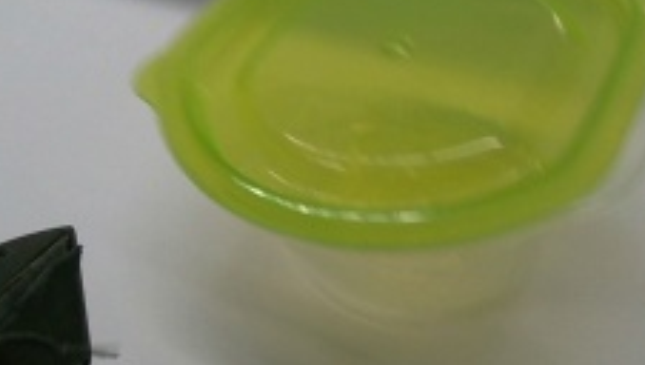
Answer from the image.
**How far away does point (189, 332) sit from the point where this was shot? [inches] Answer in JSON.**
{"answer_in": 6.9}

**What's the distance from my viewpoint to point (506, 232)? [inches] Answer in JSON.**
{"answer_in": 6.5}

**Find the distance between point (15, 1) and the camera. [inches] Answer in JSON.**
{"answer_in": 12.3}

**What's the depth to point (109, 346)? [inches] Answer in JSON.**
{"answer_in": 7.1}

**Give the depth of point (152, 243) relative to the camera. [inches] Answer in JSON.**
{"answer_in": 7.8}

